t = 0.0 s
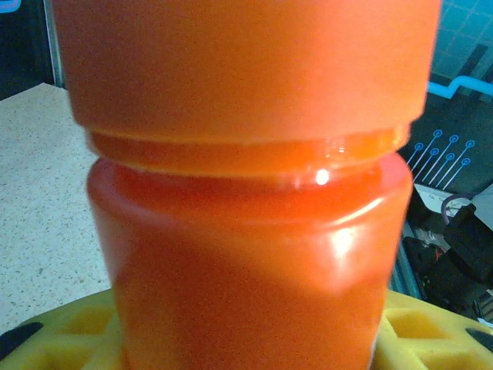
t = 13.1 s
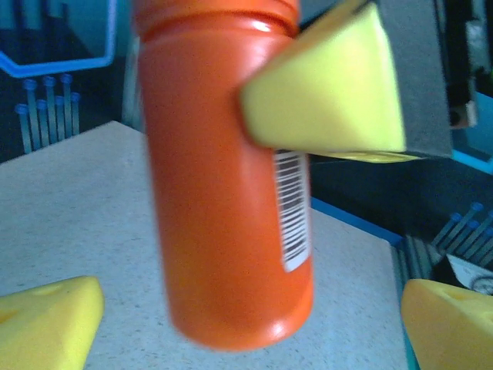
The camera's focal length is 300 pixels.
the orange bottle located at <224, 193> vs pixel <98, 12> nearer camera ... orange bottle located at <224, 193>
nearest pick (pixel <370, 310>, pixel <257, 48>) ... pixel <257, 48>
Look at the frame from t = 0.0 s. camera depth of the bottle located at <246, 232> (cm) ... 4.2
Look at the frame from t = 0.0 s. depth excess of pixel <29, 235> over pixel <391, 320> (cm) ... 27.9
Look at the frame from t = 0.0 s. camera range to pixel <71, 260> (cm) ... 33.5
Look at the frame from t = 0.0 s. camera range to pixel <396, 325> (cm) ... 6.8
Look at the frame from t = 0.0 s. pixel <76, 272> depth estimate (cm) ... 32.5
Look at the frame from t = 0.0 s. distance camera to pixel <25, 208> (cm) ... 37.3
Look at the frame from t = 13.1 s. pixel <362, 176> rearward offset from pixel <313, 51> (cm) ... 60.0
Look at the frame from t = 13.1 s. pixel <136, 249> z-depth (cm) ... 43.7
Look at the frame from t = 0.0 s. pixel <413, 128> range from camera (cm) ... 62.3
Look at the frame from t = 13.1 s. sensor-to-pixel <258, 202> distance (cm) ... 7.8
